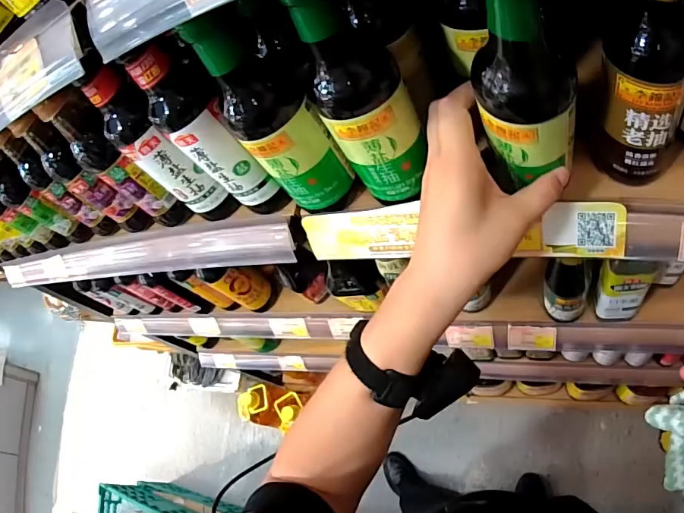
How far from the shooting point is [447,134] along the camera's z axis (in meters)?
0.30

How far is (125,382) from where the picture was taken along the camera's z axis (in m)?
2.18

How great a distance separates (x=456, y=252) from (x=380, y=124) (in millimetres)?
106

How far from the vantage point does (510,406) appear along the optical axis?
1440 millimetres

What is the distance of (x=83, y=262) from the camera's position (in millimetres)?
637

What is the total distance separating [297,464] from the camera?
384 mm

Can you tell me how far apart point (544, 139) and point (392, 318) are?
0.557 feet

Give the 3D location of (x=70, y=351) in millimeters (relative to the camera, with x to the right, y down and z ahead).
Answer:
(-1766, 514, 2589)

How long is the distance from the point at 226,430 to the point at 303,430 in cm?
164.3

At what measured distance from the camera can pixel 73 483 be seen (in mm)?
2074

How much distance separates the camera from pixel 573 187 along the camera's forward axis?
374 millimetres

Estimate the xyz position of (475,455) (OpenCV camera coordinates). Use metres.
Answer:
(0.444, 0.671, 1.434)

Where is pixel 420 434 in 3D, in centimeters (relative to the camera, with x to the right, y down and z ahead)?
(26.1, 61.2, 151.1)

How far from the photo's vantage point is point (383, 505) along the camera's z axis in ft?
4.74

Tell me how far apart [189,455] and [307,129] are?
189.1cm

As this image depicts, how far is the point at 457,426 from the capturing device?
1475 mm
